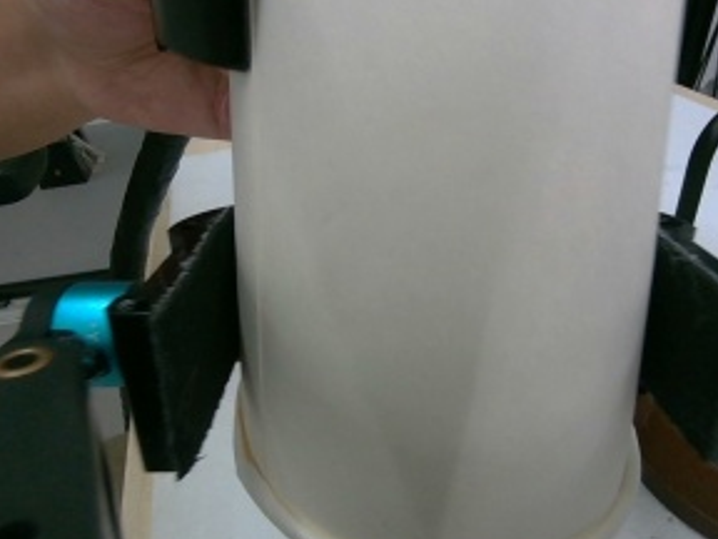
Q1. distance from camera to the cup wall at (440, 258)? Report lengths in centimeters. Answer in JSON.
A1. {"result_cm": 7.2}

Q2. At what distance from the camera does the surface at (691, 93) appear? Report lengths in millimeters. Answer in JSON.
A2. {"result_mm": 571}

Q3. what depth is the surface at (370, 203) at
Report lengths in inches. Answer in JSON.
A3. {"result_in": 2.8}

